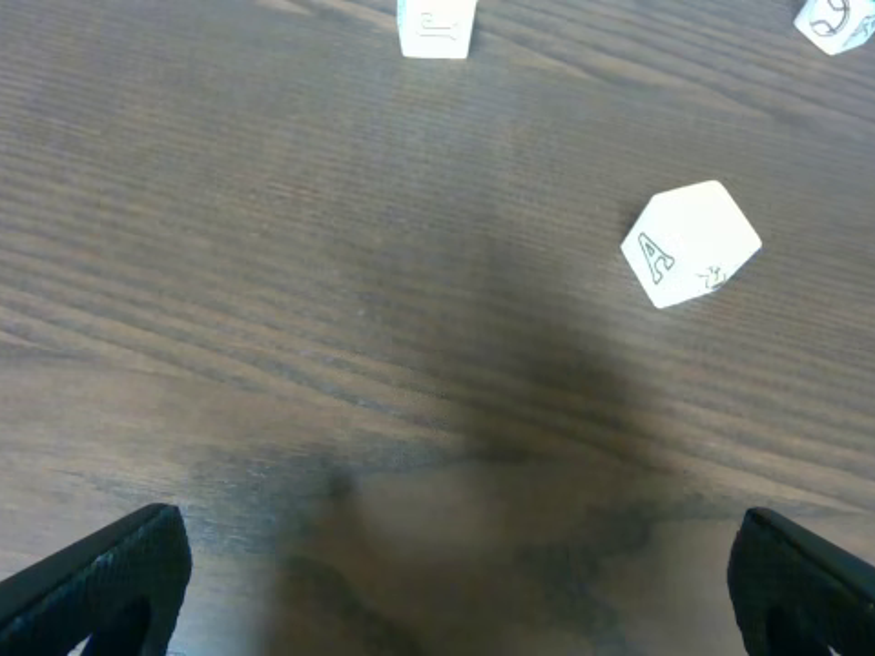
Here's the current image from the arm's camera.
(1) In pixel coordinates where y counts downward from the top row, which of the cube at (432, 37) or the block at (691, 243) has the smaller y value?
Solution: the cube
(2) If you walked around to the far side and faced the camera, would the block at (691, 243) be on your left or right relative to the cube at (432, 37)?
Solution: left
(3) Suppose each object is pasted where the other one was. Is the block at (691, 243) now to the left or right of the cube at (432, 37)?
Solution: left
